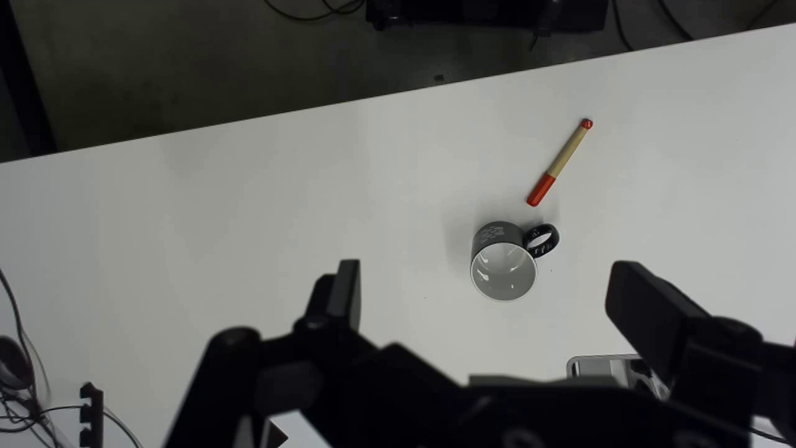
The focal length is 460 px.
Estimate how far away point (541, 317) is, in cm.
71.1
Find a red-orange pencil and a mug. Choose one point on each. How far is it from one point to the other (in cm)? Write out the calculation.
Red-orange pencil: at (548, 178), depth ~ 64.3 cm
Mug: at (504, 274), depth ~ 66.3 cm
Gap across the image ~ 15.0 cm
Depth gap = 66.3 - 64.3 = 2.0 cm
Distance = sqrt(gap across the image**2 + depth gap**2) = sqrt(15.0**2 + 2.0**2) = 15.1 cm
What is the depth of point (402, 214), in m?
0.71
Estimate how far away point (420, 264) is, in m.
0.73
